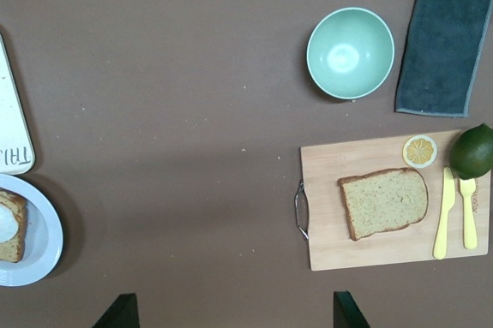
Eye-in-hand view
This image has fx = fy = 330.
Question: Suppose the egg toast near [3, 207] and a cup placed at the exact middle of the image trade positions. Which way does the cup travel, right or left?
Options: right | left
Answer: left

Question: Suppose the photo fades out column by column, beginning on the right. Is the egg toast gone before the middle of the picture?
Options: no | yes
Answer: no

